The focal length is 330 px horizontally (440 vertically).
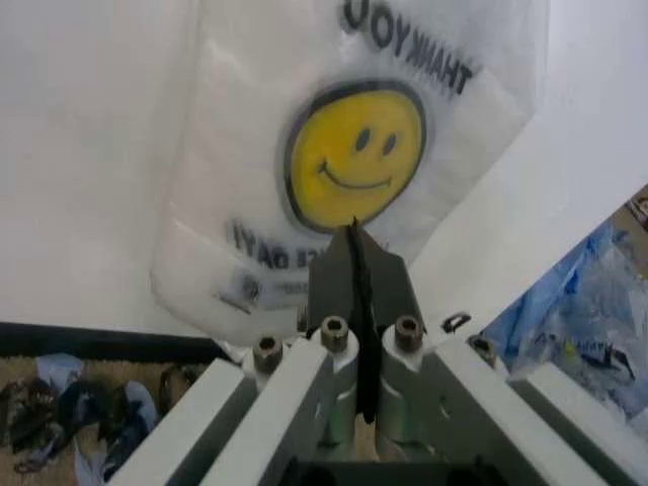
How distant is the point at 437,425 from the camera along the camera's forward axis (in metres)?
0.077

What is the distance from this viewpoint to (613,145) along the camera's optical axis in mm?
442

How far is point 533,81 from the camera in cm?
31.3

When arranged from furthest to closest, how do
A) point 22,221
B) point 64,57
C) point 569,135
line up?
point 569,135, point 22,221, point 64,57

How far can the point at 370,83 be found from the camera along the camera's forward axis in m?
0.240

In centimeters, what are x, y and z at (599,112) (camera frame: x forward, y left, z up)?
(39.7, -33.6, 12.2)

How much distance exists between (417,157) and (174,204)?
0.759 feet

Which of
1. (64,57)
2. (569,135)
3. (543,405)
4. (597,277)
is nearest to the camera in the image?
(543,405)

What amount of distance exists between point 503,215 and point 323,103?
1.176ft

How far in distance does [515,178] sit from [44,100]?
0.508m

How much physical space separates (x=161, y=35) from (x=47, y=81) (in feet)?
0.294

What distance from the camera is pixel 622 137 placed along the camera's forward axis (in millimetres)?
436

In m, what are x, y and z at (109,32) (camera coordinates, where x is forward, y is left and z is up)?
(0.232, 0.154, 0.115)

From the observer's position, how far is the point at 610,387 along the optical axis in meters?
0.700

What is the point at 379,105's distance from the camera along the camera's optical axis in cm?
25.6

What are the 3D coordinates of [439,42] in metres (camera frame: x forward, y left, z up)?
(0.257, -0.092, 0.121)

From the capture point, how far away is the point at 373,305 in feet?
0.333

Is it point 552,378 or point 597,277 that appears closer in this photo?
point 552,378

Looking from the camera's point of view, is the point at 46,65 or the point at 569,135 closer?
the point at 46,65

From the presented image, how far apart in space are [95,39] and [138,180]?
9.8 cm

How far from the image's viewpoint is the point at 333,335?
0.291 feet

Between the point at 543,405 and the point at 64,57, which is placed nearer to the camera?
the point at 543,405

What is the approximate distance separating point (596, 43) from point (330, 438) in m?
0.419
